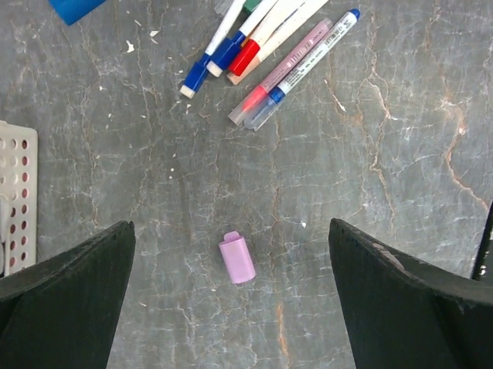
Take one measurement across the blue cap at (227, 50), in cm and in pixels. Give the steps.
Real span ≈ 3.3 cm
Edge pixels: (217, 65), (240, 32)
Span in the image = √((240 − 217)² + (65 − 32)²) = 40 px
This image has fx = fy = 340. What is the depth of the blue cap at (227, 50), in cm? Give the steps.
Distance = focal length × real span / span in the image = 340 × 3.3 / 40 = 28.1 cm
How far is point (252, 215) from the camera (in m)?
0.312
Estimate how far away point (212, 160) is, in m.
0.309
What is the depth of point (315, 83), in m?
0.297
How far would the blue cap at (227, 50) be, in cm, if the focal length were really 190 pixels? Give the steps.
Distance = focal length × real span / span in the image = 190 × 3.3 / 40 = 15.7 cm
